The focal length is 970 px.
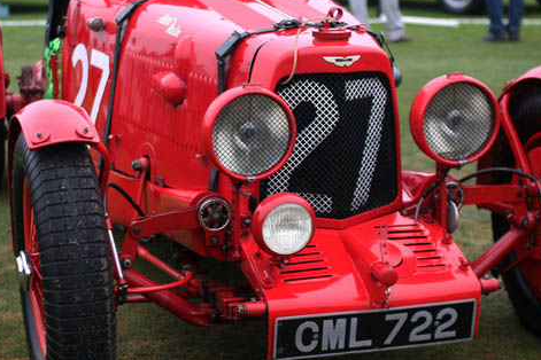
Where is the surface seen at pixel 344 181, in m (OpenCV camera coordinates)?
(0.25, 0.01, 3.30)

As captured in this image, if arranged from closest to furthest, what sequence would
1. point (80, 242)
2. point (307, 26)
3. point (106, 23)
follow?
point (80, 242), point (307, 26), point (106, 23)

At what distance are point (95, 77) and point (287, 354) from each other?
5.69 feet

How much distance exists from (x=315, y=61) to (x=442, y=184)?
0.62m

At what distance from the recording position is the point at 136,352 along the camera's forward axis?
351 centimetres

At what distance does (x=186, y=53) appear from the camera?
3492 millimetres

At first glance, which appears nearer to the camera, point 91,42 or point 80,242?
point 80,242

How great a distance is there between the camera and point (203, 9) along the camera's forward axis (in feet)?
12.1

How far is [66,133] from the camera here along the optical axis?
2.98 metres

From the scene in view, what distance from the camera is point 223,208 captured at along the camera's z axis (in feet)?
10.3

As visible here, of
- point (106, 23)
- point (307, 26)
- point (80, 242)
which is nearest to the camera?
point (80, 242)

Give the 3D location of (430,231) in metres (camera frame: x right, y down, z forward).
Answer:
(0.54, 0.17, 3.32)

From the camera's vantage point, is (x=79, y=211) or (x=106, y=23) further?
(x=106, y=23)

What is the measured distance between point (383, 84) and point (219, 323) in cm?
98

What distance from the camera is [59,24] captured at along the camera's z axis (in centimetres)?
480

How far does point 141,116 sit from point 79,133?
2.50 ft

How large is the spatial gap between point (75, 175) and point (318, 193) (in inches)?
32.9

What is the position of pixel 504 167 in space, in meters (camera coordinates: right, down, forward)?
(0.88, -0.05, 3.69)

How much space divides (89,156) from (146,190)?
671 millimetres

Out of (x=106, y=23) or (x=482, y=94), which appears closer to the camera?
(x=482, y=94)

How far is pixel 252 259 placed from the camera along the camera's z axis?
304cm

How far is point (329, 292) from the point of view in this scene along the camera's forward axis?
9.76ft

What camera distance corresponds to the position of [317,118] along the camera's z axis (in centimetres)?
321
